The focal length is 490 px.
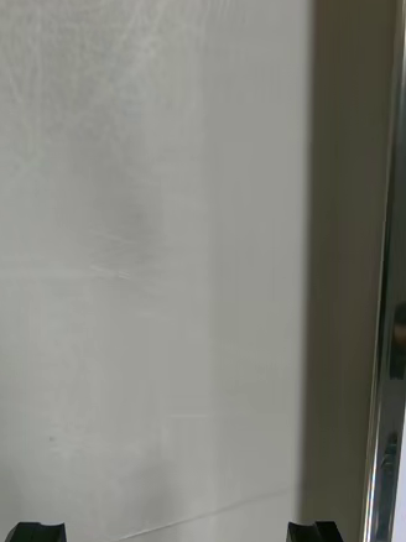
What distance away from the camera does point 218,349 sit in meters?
0.162

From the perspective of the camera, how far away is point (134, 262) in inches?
5.72

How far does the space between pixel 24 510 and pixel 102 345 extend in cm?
5.9

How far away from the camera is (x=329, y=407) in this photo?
184 millimetres

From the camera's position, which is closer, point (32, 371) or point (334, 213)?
point (32, 371)

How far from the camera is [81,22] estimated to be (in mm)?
128

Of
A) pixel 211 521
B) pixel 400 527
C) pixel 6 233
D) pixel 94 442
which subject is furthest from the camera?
pixel 400 527

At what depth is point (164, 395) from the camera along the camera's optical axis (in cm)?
15.8

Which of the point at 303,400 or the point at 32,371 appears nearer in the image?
the point at 32,371

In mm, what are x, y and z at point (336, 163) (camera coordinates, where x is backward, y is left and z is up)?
(-165, -43, 35)

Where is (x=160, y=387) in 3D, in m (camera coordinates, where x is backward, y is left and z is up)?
(-0.156, 0.014, -0.038)

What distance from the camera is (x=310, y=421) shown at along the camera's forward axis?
0.182m

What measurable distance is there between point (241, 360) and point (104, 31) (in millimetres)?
107

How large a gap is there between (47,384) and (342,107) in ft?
0.415

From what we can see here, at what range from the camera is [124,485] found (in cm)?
15.8

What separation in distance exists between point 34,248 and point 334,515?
160 mm

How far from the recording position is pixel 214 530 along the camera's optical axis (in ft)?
0.578

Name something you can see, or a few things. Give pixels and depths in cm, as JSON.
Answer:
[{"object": "matte table", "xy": [140, 215], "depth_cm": 14.4}, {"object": "metal tray", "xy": [397, 215], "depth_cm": 16.0}]
